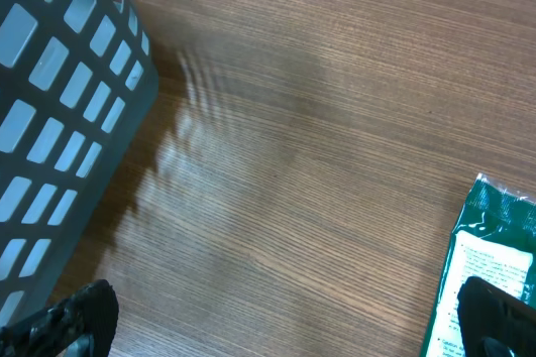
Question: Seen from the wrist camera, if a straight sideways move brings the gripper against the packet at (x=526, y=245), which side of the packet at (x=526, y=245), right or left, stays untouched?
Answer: right

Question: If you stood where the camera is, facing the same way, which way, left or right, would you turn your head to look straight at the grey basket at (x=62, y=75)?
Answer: left

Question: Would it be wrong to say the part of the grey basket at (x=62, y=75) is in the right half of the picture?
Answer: yes

